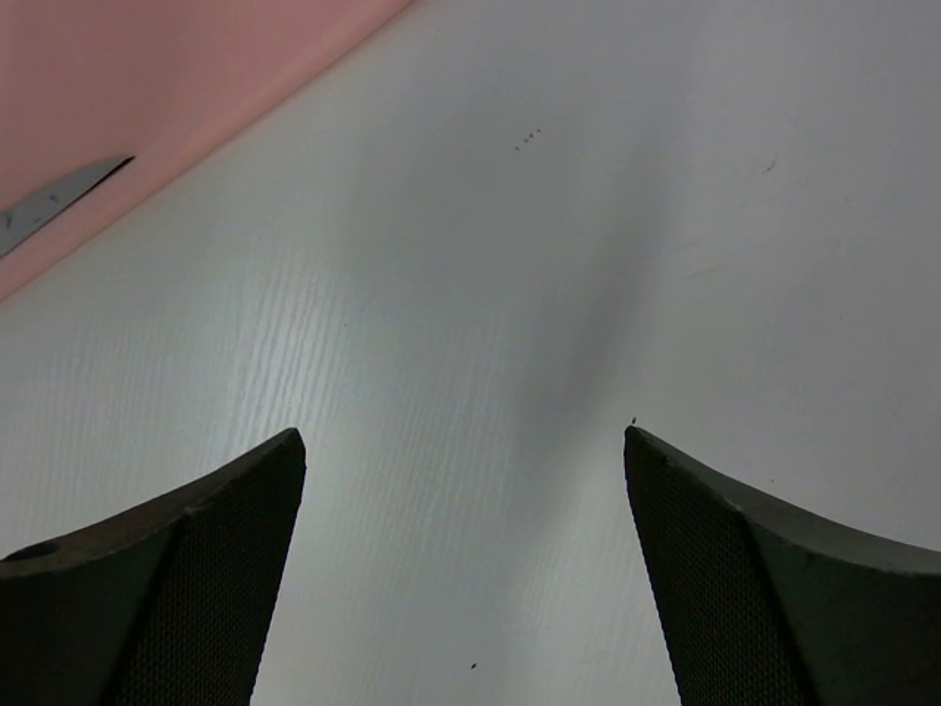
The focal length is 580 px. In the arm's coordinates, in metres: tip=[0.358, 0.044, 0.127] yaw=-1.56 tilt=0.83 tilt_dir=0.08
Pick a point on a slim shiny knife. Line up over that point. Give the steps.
Slim shiny knife: at (47, 202)
Spot straight below the gripper: (479, 392)
Gap right in the image ≈ -0.207 m
Gap up in the image ≈ 0.090 m
Image right, in the arm's axes = (cos(yaw), sin(yaw)) = (cos(-1.56), sin(-1.56)) = (0.011, -1.000)
Image up, in the arm's axes = (-sin(yaw), cos(yaw)) = (1.000, 0.011)
Move = gap right × image right + gap up × image up = -0.207 × (0.011, -1.000) + 0.090 × (1.000, 0.011) = (0.088, 0.208) m
New position = tip + move = (0.358, 0.044) + (0.088, 0.208) = (0.446, 0.252) m
Distance to move = √(0.088² + 0.208²) = 0.226 m
Lined up before the move (within 0.02 m)? 0.226 ≥ 0.02, so no
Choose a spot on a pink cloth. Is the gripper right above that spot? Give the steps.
Pink cloth: at (149, 80)
Spot straight below the gripper: (479, 392)
Gap right in the image ≈ -0.153 m
Gap up in the image ≈ 0.145 m
Image right, in the arm's axes = (cos(yaw), sin(yaw)) = (cos(-1.56), sin(-1.56)) = (0.011, -1.000)
Image up, in the arm's axes = (-sin(yaw), cos(yaw)) = (1.000, 0.011)
Move = gap right × image right + gap up × image up = -0.153 × (0.011, -1.000) + 0.145 × (1.000, 0.011) = (0.143, 0.155) m
New position = tip + move = (0.358, 0.044) + (0.143, 0.155) = (0.501, 0.199) m
Distance to move = √(0.143² + 0.155²) = 0.211 m
Lined up (within 0.02 m)? 0.211 ≥ 0.02, so no
